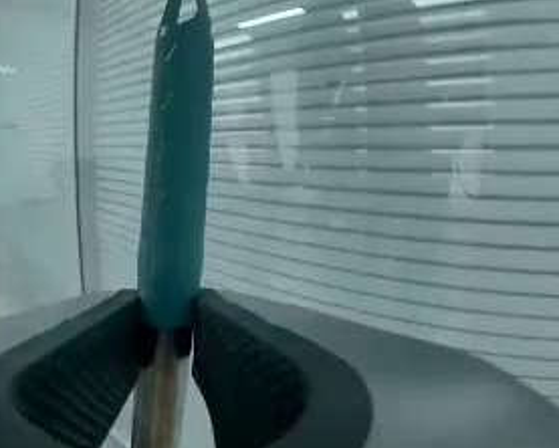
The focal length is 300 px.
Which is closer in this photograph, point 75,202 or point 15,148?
point 75,202

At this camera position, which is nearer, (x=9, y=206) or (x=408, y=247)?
(x=408, y=247)

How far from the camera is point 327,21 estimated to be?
29.8 cm

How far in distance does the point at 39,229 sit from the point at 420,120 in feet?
2.865

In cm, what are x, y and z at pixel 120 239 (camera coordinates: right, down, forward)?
(-29.4, 4.0, 53.2)

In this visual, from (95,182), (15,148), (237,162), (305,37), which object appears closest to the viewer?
(305,37)

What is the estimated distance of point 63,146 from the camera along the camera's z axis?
54.1 centimetres

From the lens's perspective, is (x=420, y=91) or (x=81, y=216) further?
(x=81, y=216)

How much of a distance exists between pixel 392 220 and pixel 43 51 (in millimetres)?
828

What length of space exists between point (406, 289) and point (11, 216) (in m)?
1.095

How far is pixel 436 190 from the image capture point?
0.305 meters

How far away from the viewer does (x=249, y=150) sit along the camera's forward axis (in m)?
0.378

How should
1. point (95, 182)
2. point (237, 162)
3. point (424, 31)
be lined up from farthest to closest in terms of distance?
point (95, 182), point (237, 162), point (424, 31)

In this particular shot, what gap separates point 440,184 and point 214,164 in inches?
10.48

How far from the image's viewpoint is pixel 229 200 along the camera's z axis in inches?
16.07

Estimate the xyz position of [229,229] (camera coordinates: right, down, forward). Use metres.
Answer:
(-0.067, 0.008, 0.418)

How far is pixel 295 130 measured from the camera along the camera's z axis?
0.347 meters

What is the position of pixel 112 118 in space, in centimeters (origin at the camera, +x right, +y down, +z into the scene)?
(-30.0, -18.7, 47.4)

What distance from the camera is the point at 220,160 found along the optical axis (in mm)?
399

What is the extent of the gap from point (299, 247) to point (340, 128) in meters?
0.144

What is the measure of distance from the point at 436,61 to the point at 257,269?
12.20 inches

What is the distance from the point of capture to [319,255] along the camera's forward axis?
372mm

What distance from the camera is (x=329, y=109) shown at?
32.6 cm
